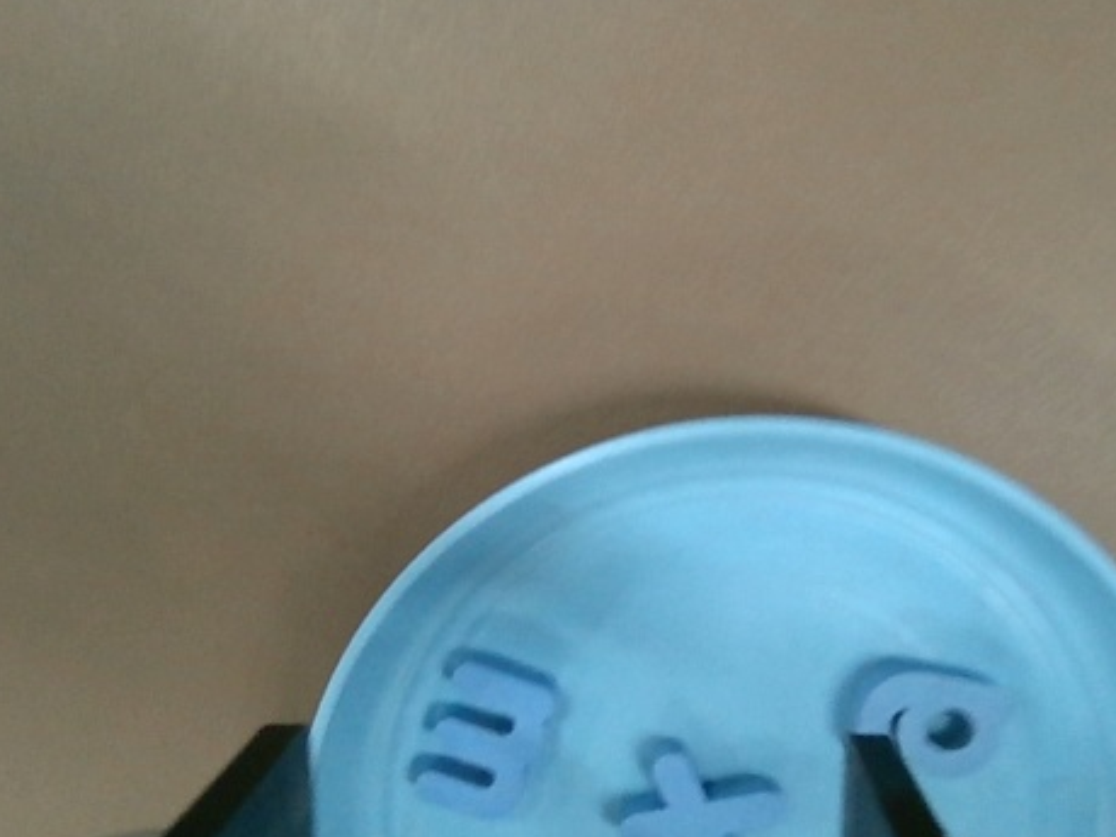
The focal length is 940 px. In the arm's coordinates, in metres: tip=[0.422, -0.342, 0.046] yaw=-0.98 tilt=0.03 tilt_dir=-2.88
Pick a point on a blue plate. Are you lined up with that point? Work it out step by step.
Blue plate: at (578, 729)
Where the gripper would land: (595, 672)
Offset right in the image ≈ -0.004 m
Offset up in the image ≈ -0.013 m
Image right, in the arm's axes = (cos(yaw), sin(yaw)) = (cos(-0.98), sin(-0.98)) = (0.557, -0.830)
Image up, in the arm's axes = (-sin(yaw), cos(yaw)) = (0.830, 0.557)
Move = offset right × image right + offset up × image up = -0.004 × (0.557, -0.830) + (-0.013) × (0.830, 0.557) = (-0.013, -0.004) m
Target = tip + move = (0.422, -0.342) + (-0.013, -0.004) = (0.409, -0.346) m
Distance to move = √((-0.013)² + (-0.004)²) = 0.014 m
Lined up (within 0.02 m)? 0.014 < 0.02, so yes
